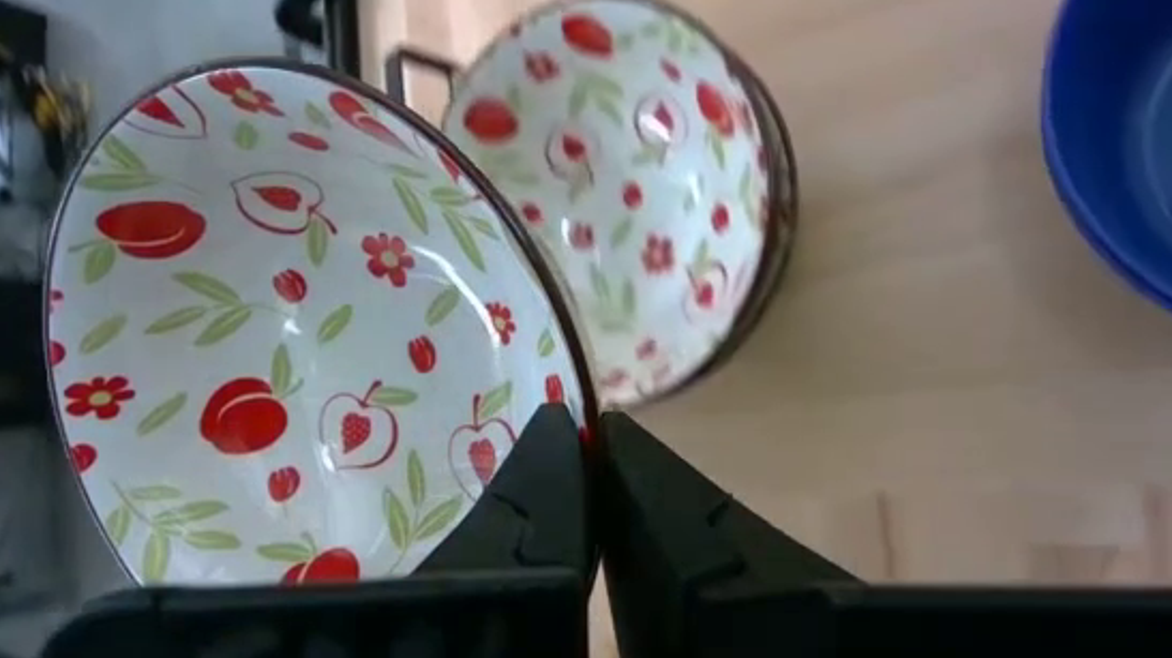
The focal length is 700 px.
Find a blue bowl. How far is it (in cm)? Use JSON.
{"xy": [1130, 63], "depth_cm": 16.9}
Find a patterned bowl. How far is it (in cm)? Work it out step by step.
Location: (615, 123)
Edge pixels: (544, 6), (738, 337)
Apparent size = √((738 - 544)² + (337 - 6)²) = 384 px
Real size ≈ 12.6 cm
Distance = focal length × real size / apparent size = 700 × 12.6 / 384 = 23.0 cm
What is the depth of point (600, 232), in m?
0.255
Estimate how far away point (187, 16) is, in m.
2.226
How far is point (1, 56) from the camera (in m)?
2.796
